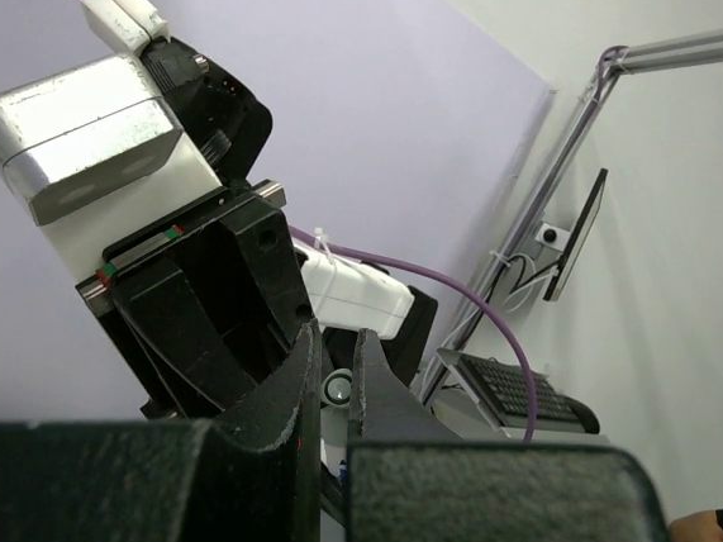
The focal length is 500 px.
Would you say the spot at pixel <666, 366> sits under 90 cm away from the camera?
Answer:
no
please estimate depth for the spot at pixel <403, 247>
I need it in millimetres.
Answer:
~880 mm
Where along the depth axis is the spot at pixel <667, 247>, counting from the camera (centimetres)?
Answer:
~112.2 cm
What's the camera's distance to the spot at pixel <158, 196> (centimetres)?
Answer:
~16.5 cm
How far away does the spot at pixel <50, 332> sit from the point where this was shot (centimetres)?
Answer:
~72.3 cm
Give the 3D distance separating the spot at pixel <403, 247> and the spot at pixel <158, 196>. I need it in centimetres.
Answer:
~72.9 cm
